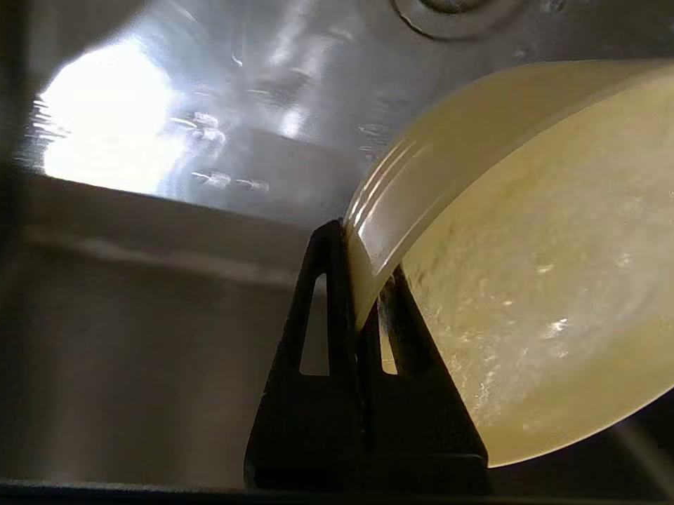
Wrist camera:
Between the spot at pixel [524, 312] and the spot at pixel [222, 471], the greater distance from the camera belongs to the spot at pixel [222, 471].
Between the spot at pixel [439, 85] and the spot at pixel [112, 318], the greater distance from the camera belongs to the spot at pixel [439, 85].
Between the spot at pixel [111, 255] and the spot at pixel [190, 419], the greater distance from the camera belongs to the spot at pixel [111, 255].
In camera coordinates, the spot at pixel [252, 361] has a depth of 288 millimeters.
